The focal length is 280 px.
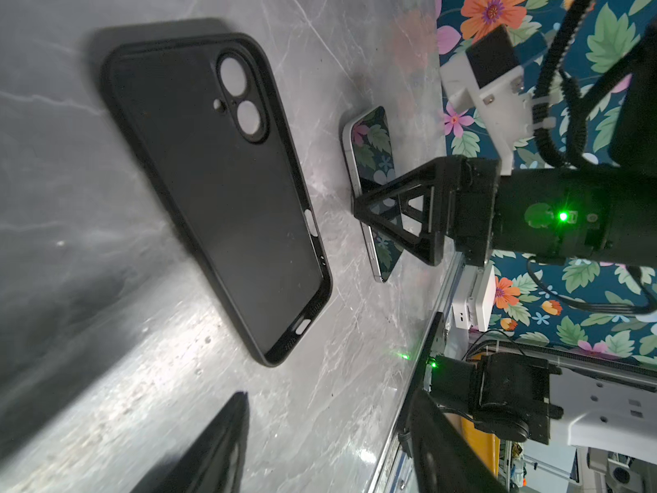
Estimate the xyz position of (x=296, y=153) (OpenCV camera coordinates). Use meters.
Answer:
(-0.019, -0.052, 0.165)

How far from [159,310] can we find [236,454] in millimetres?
64

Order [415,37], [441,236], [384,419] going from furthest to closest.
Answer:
1. [415,37]
2. [384,419]
3. [441,236]

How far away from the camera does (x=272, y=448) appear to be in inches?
6.68

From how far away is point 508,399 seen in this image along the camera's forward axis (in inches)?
12.38

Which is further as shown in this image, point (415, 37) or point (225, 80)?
point (415, 37)

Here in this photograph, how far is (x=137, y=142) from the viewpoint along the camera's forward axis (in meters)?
0.10

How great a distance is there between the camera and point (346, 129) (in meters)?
0.22

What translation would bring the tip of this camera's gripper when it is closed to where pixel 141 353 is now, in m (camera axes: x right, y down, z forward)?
(-0.075, -0.012, 0.016)

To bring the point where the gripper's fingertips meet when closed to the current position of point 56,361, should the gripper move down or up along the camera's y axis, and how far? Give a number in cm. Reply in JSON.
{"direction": "up", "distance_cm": 1.7}

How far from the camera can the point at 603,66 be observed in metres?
0.38

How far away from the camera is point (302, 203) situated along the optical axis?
0.594 ft

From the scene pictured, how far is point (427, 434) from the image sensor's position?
85mm

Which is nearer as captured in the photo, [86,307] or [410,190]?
[86,307]

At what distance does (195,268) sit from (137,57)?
7.9 centimetres

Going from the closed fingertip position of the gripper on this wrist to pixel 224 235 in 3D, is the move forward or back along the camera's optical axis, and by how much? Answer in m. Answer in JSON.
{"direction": "forward", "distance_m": 0.043}

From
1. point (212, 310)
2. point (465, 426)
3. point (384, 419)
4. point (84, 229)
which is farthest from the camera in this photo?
point (384, 419)

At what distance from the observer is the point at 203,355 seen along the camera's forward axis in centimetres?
13.1

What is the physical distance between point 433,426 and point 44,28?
164 mm

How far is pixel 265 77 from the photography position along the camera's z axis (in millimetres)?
145

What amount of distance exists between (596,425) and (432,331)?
0.20 m

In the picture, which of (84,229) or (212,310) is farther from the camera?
(212,310)

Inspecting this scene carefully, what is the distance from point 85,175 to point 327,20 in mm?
181

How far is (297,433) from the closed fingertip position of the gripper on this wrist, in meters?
0.12

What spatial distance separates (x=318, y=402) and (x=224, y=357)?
0.10 metres

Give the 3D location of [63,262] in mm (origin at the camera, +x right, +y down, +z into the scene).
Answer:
(-86, 5, 90)

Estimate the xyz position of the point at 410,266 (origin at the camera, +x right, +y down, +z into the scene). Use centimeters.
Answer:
(10.6, 2.4, 35.5)
